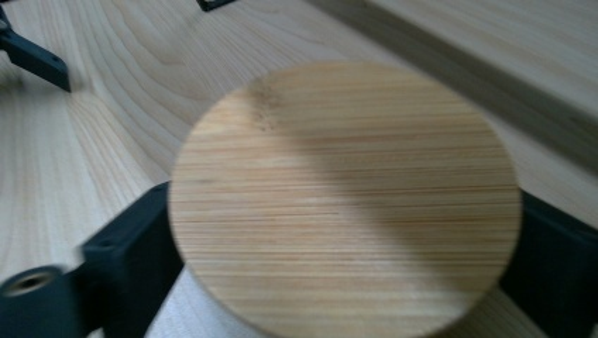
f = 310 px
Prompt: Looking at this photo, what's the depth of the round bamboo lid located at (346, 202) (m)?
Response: 0.064 m

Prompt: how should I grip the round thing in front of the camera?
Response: by its sides, jaws on opposite edges

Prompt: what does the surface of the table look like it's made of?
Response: light-colored wood or wood-look laminate

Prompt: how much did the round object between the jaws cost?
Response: I can't tell its price from the photo.

